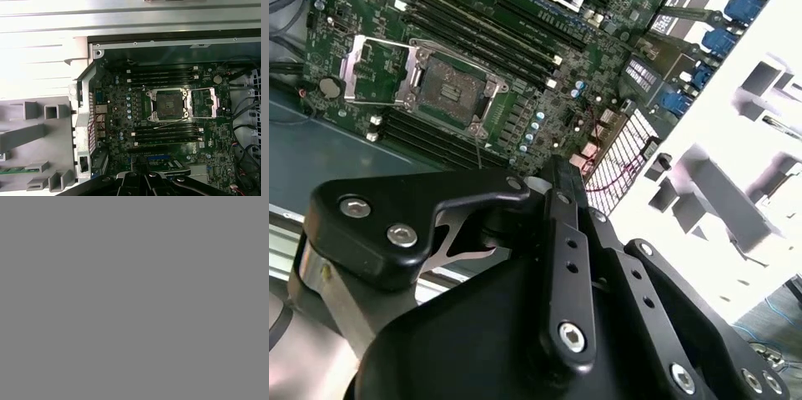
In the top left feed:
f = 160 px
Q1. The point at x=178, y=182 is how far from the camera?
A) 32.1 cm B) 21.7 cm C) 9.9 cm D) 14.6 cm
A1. C)

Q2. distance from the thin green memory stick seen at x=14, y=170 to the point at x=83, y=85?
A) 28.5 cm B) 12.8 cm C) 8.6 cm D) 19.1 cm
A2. A)

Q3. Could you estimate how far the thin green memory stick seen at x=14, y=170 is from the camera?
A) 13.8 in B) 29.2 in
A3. A)

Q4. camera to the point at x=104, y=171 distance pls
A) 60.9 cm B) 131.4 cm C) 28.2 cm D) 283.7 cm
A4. C)

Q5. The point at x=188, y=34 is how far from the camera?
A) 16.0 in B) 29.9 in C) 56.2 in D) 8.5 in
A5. D)

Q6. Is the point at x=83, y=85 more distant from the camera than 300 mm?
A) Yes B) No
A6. B)

